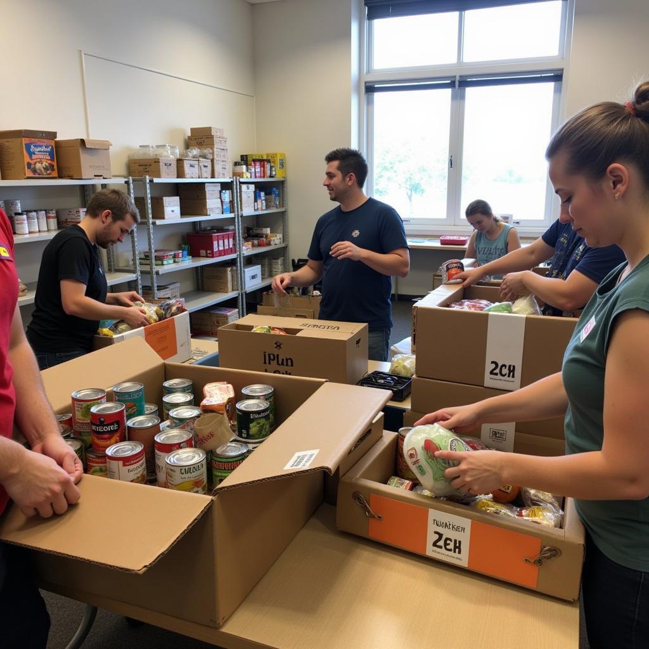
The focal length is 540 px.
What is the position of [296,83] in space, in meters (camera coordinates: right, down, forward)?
(-0.32, -2.79, 6.24)

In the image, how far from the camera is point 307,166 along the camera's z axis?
6.39 meters

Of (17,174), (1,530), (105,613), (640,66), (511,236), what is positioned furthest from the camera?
(640,66)

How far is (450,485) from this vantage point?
1.03 meters

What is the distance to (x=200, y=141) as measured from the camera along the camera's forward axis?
5145 millimetres

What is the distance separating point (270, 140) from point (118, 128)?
242cm

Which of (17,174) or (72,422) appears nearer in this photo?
(72,422)

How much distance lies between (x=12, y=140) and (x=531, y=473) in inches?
130

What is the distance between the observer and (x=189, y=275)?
18.2 ft

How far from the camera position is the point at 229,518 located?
90cm

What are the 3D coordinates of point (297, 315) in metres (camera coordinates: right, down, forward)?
(-0.11, -0.04, 2.26)

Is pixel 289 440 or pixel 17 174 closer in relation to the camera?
pixel 289 440

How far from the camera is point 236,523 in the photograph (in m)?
0.92

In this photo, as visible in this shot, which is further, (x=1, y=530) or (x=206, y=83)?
(x=206, y=83)

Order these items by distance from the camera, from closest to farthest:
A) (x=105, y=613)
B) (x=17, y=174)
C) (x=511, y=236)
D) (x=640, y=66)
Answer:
(x=105, y=613)
(x=17, y=174)
(x=511, y=236)
(x=640, y=66)

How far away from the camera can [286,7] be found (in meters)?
6.10

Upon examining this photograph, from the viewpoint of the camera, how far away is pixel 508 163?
249 inches

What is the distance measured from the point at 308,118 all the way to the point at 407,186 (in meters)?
1.49

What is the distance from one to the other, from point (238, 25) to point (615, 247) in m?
5.74

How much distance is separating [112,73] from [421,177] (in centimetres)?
375

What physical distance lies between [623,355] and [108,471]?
96cm

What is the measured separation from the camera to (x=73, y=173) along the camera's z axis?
336 centimetres

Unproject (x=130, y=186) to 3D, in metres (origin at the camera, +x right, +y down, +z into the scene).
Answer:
(-1.45, -1.03, 4.03)
